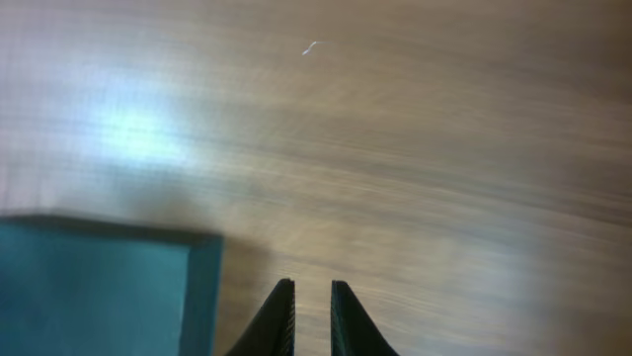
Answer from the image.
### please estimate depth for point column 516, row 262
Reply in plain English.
Depth: 0.312 m.

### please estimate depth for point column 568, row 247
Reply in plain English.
Depth: 0.309 m.

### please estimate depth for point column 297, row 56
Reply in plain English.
Depth: 0.334 m.

